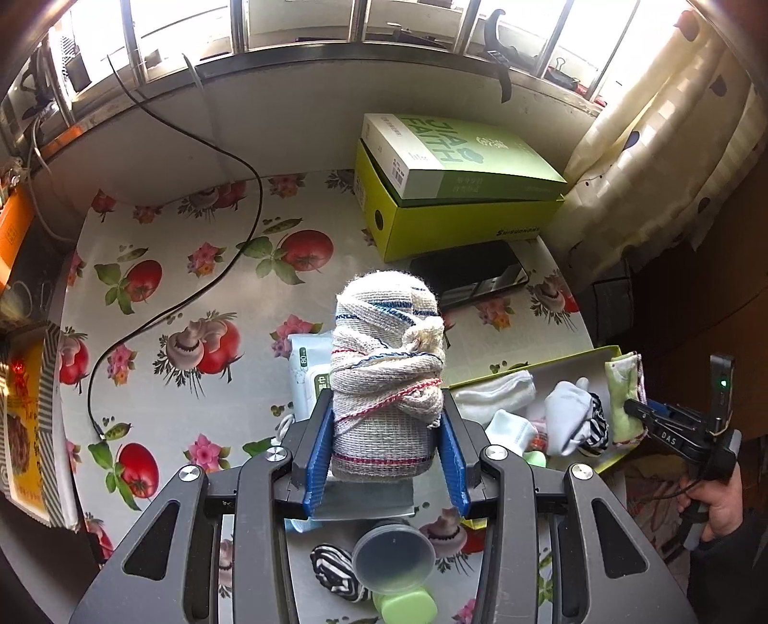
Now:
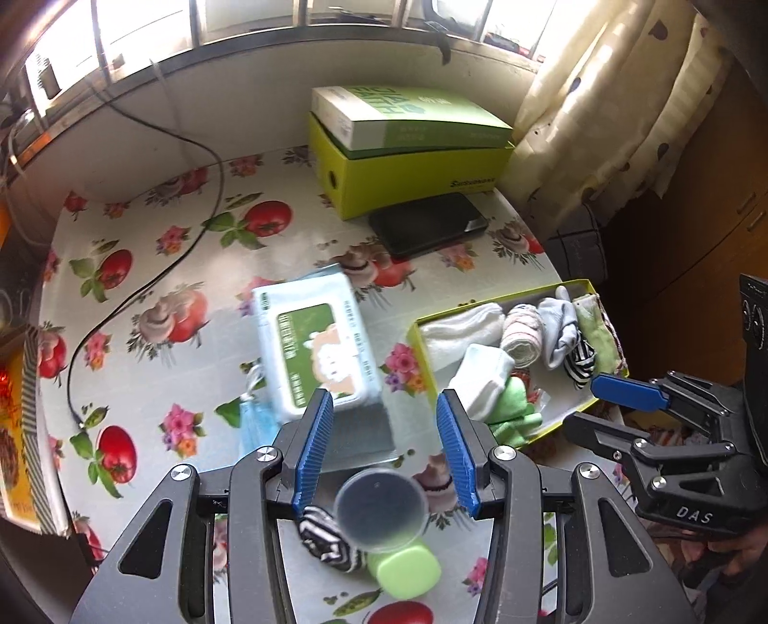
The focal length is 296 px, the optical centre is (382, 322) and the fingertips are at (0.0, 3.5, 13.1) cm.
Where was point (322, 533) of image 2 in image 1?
[335, 570]
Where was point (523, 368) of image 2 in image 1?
[543, 438]
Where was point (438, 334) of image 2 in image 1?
[468, 400]
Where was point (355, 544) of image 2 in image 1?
[364, 583]
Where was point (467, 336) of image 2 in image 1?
[496, 403]
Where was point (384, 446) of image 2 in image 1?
[404, 502]
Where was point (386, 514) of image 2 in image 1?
[397, 563]
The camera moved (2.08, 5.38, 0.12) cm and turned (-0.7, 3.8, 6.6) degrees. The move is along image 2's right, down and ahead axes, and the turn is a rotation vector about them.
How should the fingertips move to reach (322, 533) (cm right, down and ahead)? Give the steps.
Same point in image 1: (335, 570)
Lens distortion: too large to triangulate
Depth ≈ 19.9 cm
Right of the camera ≈ -5.0 cm
Down from the camera ≈ 17.7 cm
Offset = (right, down, depth) - fingertips = (-5.0, 17.7, 19.9) - (0.0, 3.5, 13.1) = (-5.0, 14.2, 6.8) cm
Between the fingers? no
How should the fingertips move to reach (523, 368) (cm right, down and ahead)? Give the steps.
Same point in image 1: (543, 438)
Lens distortion: too large to triangulate
Depth ≈ 27.8 cm
Right of the camera ≈ 14.6 cm
Down from the camera ≈ 4.7 cm
Offset = (right, down, depth) - fingertips = (14.6, 4.7, 27.8) - (0.0, 3.5, 13.1) = (14.6, 1.2, 14.7) cm
Between the fingers? no
